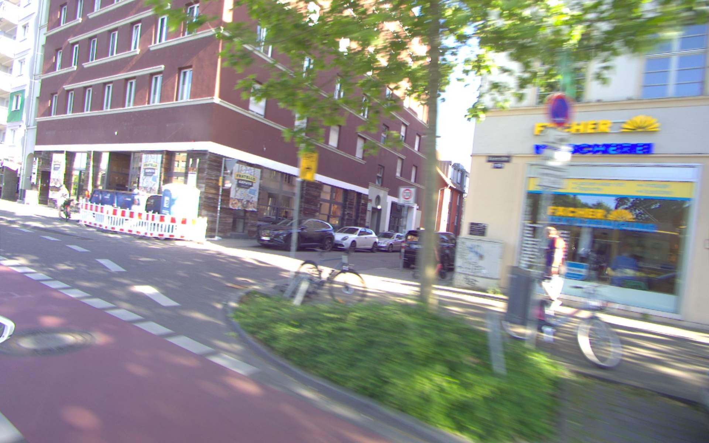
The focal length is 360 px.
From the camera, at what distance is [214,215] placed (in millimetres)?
17381

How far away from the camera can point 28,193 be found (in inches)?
1065

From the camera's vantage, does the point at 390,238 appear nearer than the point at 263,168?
No

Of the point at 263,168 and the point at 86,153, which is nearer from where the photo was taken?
the point at 263,168

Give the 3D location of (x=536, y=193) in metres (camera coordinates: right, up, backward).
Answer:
(4.81, 0.98, -9.73)

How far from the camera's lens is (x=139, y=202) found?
16084 mm

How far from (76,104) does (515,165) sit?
2816 cm

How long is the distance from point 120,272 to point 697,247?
41.2 feet

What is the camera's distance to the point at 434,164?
15.4 ft

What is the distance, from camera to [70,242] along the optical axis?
473 inches

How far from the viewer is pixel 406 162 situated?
3530cm

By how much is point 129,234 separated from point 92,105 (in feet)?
43.7

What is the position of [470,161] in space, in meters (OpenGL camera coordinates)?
(3.35, 1.97, -10.67)

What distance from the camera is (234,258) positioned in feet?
39.4

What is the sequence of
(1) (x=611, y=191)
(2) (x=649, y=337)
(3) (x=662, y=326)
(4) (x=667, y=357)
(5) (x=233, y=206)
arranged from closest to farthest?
(4) (x=667, y=357)
(2) (x=649, y=337)
(3) (x=662, y=326)
(1) (x=611, y=191)
(5) (x=233, y=206)

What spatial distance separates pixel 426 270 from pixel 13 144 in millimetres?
40355

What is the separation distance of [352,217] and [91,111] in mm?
18255

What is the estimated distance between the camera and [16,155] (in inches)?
1161

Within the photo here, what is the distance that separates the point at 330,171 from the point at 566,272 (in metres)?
18.6

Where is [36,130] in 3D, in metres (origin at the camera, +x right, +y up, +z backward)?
(-24.60, 7.49, -27.99)

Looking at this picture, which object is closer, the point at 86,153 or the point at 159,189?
the point at 159,189

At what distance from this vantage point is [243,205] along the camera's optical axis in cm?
1882

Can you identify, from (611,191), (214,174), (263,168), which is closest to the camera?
(611,191)
